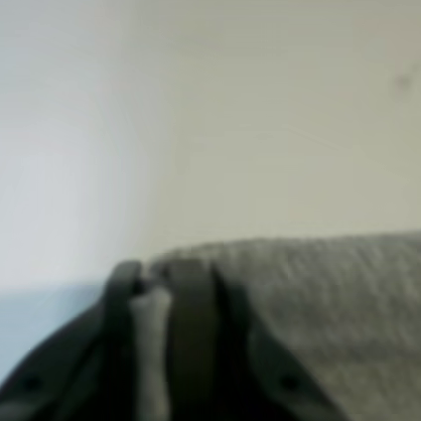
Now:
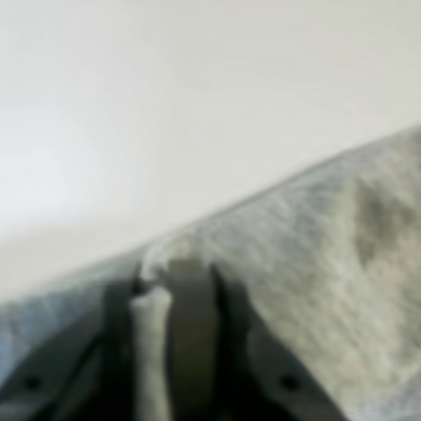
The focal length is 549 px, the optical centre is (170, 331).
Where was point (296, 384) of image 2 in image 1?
on the gripper
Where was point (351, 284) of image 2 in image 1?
out of view
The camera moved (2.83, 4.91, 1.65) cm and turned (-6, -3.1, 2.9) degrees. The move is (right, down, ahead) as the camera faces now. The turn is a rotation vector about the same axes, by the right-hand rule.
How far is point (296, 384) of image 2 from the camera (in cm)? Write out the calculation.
Same point in image 1: it moves with the camera, so can't triangulate
Depth by eye ≈ 8.6 cm
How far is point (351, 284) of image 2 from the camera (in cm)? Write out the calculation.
Same point in image 1: out of view, so can't triangulate
Depth by eye ≈ 13.6 cm
